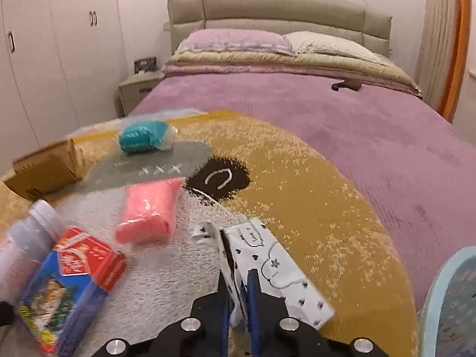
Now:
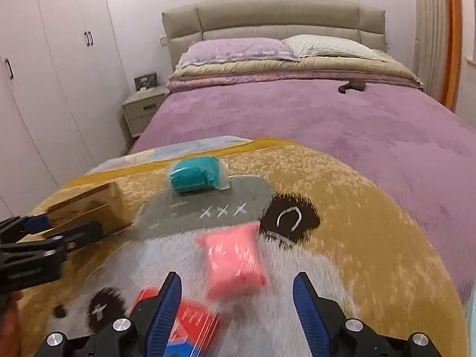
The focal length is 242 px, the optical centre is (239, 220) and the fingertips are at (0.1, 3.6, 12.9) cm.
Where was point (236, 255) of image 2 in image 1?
[148, 201]
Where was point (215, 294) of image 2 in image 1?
[119, 236]
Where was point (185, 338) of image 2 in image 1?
[86, 273]
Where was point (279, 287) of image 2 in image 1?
[188, 238]
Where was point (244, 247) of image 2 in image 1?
[157, 197]
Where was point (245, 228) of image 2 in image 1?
[168, 181]
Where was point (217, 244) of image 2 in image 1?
[136, 192]
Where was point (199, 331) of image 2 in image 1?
[99, 267]
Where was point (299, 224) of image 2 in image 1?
[226, 184]
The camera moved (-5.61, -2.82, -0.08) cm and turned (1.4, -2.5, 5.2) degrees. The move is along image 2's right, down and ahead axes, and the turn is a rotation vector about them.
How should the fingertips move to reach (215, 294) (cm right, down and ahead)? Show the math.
Match in image 1: (119, 236)
Lens distortion: too large to triangulate
Depth by eye ≈ 15.6 cm
Right of the camera = (x − centre x) × depth / focal length = (215 − 239) × 15.6 / 242 = -1.5 cm
Down from the camera = (y − centre y) × depth / focal length = (294 − 220) × 15.6 / 242 = 4.8 cm
From the fingertips = (right, down, depth) − fingertips = (-1.5, 4.8, 15.6) − (0.1, 3.6, 12.9) = (-1.6, 1.2, 2.7) cm
Between the fingers? no
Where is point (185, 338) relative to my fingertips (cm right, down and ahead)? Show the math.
Match in image 1: (86, 273)
Lens distortion: too large to triangulate
Depth by eye ≈ 13.5 cm
Right of the camera ≈ -3.4 cm
Down from the camera ≈ 7.4 cm
From the fingertips = (right, down, depth) − fingertips = (-3.4, 7.4, 13.5) − (0.1, 3.6, 12.9) = (-3.5, 3.8, 0.6) cm
Between the fingers? no
